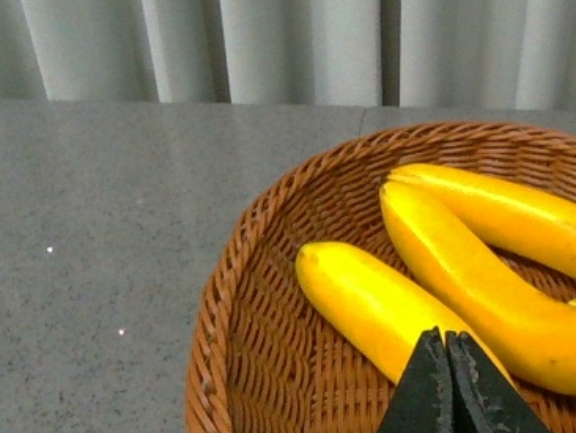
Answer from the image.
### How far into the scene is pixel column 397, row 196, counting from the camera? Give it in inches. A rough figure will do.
It's about 14in away.

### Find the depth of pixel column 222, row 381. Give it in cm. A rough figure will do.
Somewhere near 24cm.

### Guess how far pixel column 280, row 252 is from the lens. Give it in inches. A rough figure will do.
Around 14in.

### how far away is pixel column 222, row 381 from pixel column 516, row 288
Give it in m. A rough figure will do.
It comes to 0.15m.

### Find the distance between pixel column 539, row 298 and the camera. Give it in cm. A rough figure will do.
Its depth is about 29cm.

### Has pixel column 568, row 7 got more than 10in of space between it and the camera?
yep

